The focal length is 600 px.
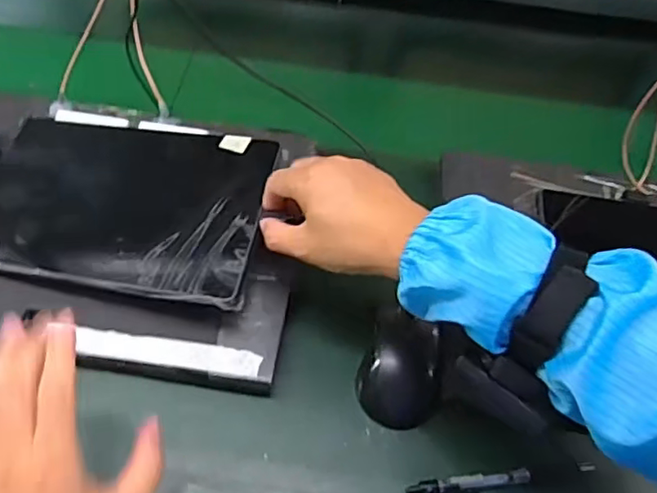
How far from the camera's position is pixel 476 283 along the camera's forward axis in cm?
36.2

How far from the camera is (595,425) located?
349mm

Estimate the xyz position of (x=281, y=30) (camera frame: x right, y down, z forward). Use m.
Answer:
(-0.075, -0.342, 0.945)

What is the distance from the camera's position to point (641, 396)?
33.4 centimetres

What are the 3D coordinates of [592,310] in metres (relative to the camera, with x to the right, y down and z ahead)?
(0.149, 0.036, 0.352)

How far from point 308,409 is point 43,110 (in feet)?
1.307

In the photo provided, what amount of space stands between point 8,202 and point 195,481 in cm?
28.2

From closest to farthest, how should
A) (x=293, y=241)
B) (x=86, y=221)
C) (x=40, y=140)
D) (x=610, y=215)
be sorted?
(x=293, y=241), (x=86, y=221), (x=40, y=140), (x=610, y=215)

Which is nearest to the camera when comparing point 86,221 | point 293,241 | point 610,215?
point 293,241

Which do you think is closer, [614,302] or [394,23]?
[614,302]

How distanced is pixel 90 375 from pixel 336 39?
0.667 metres

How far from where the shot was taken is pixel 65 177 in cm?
51.9

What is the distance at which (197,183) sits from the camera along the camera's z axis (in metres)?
0.512

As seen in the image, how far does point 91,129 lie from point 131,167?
2.83 inches

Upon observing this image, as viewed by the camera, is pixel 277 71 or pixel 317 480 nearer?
pixel 317 480

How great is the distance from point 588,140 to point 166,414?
23.60 inches

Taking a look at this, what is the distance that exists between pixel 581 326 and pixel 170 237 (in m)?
0.307

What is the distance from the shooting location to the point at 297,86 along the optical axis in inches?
35.56

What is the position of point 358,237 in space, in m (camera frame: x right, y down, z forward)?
(0.020, -0.006, 0.413)

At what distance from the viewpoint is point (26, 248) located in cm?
47.7

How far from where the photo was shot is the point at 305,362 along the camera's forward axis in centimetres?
50.1

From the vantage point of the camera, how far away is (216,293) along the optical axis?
44.9 centimetres
